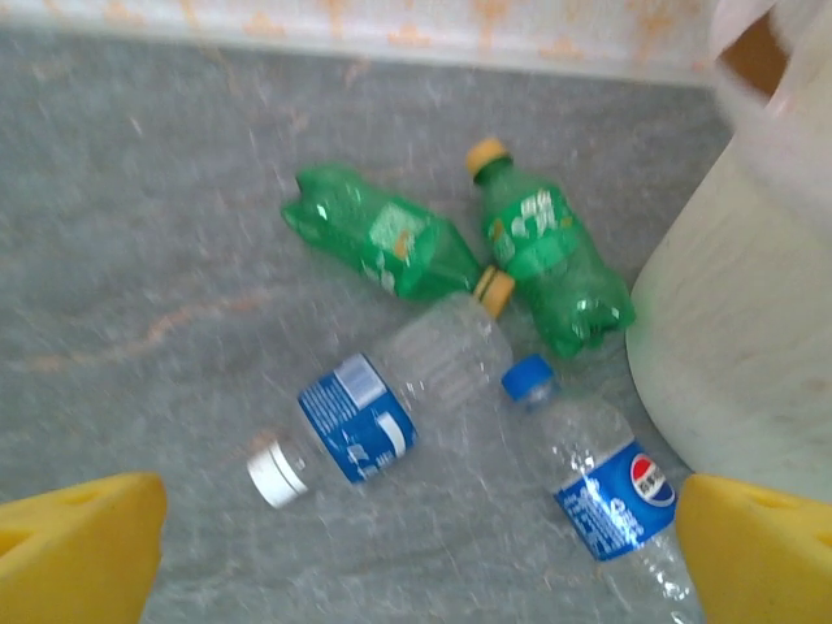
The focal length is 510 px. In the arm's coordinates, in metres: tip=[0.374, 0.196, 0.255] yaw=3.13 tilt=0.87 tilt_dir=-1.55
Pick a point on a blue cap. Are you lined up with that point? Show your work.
Blue cap: pixel (527, 377)
Going straight down, the gripper lands at: (437, 521)
Gap right in the picture ≈ 0.054 m
Gap up in the picture ≈ 0.079 m
Picture right, in the arm's axes = (cos(yaw), sin(yaw)) = (cos(3.13), sin(3.13)) = (-1.000, 0.012)
Picture up, in the arm's axes = (-sin(yaw), cos(yaw)) = (-0.012, -1.000)
Move = gap right × picture right + gap up × picture up = 0.054 × (-1.000, 0.012) + 0.079 × (-0.012, -1.000) = (-0.055, -0.078) m
Target = tip + move = (0.374, 0.196) + (-0.055, -0.078) = (0.319, 0.118) m
Length of the move = √((-0.055)² + (-0.078)²) = 0.095 m
Lined up (within 0.02 m)? 0.095 ≥ 0.02, so no
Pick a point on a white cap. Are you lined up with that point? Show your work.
White cap: pixel (277, 476)
Going straight down, the gripper lands at: (437, 521)
Gap right in the picture ≈ -0.086 m
Gap up in the picture ≈ 0.022 m
Picture right, in the arm's axes = (cos(yaw), sin(yaw)) = (cos(3.13), sin(3.13)) = (-1.000, 0.012)
Picture up, in the arm's axes = (-sin(yaw), cos(yaw)) = (-0.012, -1.000)
Move = gap right × picture right + gap up × picture up = -0.086 × (-1.000, 0.012) + 0.022 × (-0.012, -1.000) = (0.086, -0.023) m
Target = tip + move = (0.374, 0.196) + (0.086, -0.023) = (0.460, 0.173) m
Length of the move = √(0.086² + (-0.023)²) = 0.089 m
Lined up (within 0.02 m)? 0.089 ≥ 0.02, so no
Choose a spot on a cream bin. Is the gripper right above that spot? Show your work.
Cream bin: pixel (754, 299)
Going straight down, the gripper lands at: (437, 521)
Gap right in the picture ≈ 0.127 m
Gap up in the picture ≈ 0.076 m
Picture right, in the arm's axes = (cos(yaw), sin(yaw)) = (cos(3.13), sin(3.13)) = (-1.000, 0.012)
Picture up, in the arm's axes = (-sin(yaw), cos(yaw)) = (-0.012, -1.000)
Move = gap right × picture right + gap up × picture up = 0.127 × (-1.000, 0.012) + 0.076 × (-0.012, -1.000) = (-0.128, -0.074) m
Target = tip + move = (0.374, 0.196) + (-0.128, -0.074) = (0.246, 0.122) m
Length of the move = √((-0.128)² + (-0.074)²) = 0.148 m
Lined up (within 0.02 m)? 0.148 ≥ 0.02, so no
